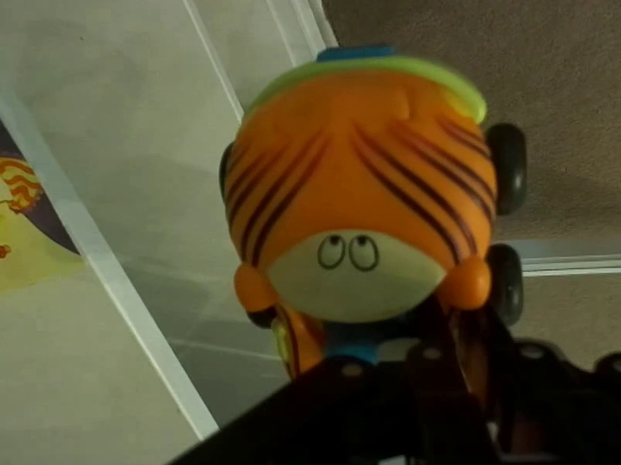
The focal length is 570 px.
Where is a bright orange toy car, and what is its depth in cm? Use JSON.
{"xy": [369, 183], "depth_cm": 13.9}
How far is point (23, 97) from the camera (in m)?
0.540
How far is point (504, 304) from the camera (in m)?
0.175
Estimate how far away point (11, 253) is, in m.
0.281
